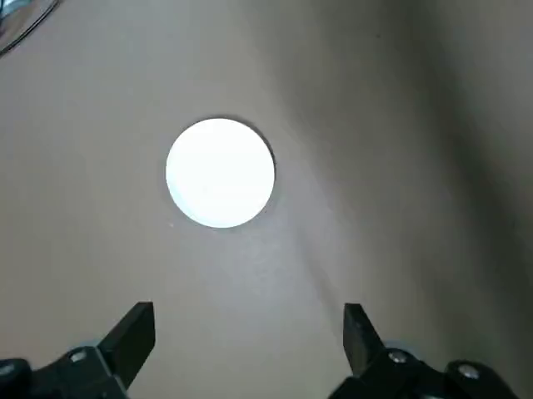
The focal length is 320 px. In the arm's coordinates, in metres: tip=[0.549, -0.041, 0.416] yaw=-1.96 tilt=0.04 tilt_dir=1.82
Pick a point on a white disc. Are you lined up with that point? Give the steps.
White disc: pixel (220, 172)
Where the gripper would land: (275, 196)
Offset right in the picture: about -0.095 m
Offset up in the picture: about 0.043 m
Picture right, in the arm's axes = (cos(yaw), sin(yaw)) = (cos(-1.96), sin(-1.96)) = (-0.379, -0.925)
Picture up, in the arm's axes = (-sin(yaw), cos(yaw)) = (0.925, -0.379)
Move = offset right * picture right + offset up * picture up = -0.095 * (-0.379, -0.925) + 0.043 * (0.925, -0.379) = (0.076, 0.072) m
New position = tip + move = (0.549, -0.041) + (0.076, 0.072) = (0.625, 0.031) m
Length of the move = sqrt(0.076^2 + 0.072^2) = 0.105 m
Lined up (within 0.02 m)? 0.105 >= 0.02, so no
